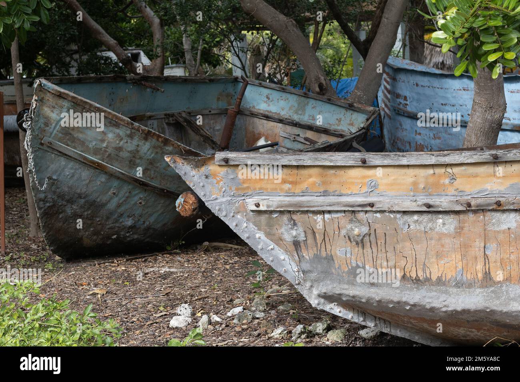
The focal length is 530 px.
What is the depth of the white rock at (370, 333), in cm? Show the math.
Endpoints: (359, 334), (380, 331)
True size: about 13.8 cm
Apparent size = sqrt((380 - 359)^2 + (334 - 331)^2) = 21 px
Distance = focal length * true size / apparent size = 530 * 13.8 / 21 = 348.3 cm
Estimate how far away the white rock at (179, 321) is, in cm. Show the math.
Endpoints: (169, 321), (191, 321)
True size: about 15.0 cm
Apparent size = 191 - 169 = 22 px
Distance = focal length * true size / apparent size = 530 * 15.0 / 22 = 361.4 cm
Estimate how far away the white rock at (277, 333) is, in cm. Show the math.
Endpoints: (270, 336), (286, 329)
True size: about 11.7 cm
Apparent size = sqrt((286 - 270)^2 + (336 - 329)^2) = 17 px
Distance = focal length * true size / apparent size = 530 * 11.7 / 17 = 364.8 cm
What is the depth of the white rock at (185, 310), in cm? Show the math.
Endpoints: (176, 310), (192, 310)
True size: about 11.4 cm
Apparent size = 192 - 176 = 16 px
Distance = focal length * true size / apparent size = 530 * 11.4 / 16 = 377.6 cm
